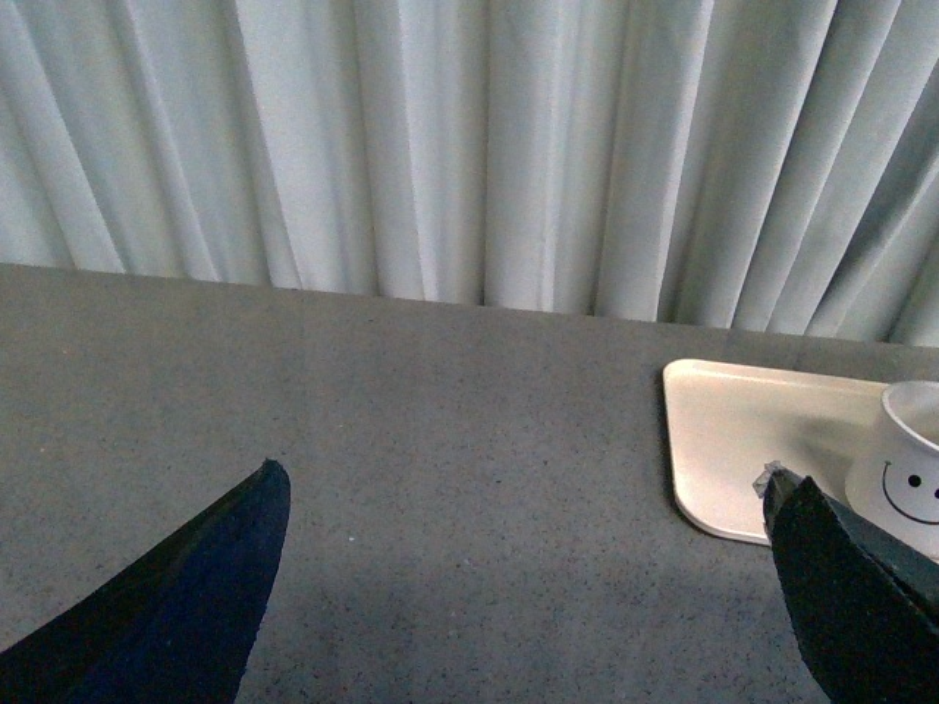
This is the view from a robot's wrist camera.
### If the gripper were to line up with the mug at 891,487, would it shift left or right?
right

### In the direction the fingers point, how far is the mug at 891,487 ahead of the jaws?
21.9cm

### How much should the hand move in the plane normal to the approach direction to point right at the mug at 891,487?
right 27.7cm / down 20.1cm

